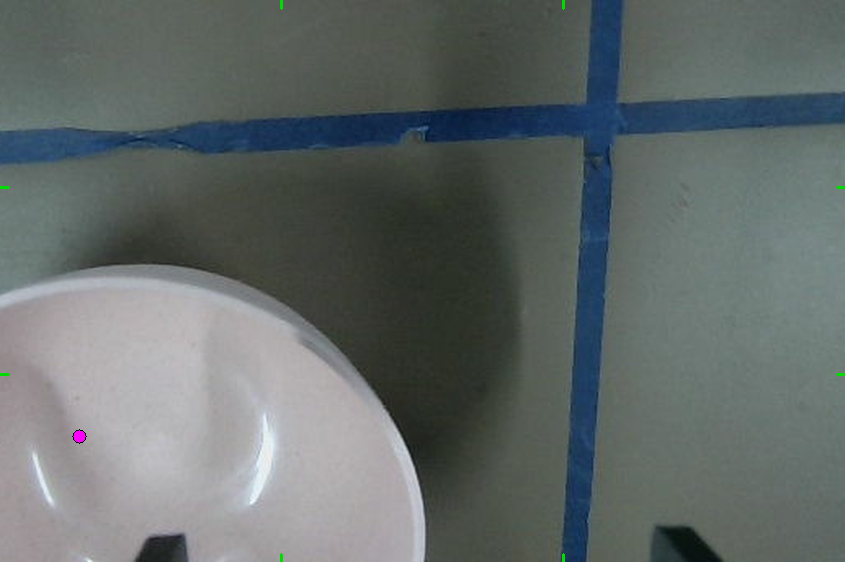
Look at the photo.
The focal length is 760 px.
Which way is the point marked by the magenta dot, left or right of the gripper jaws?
left
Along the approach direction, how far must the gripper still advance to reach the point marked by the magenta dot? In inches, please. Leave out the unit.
3.7
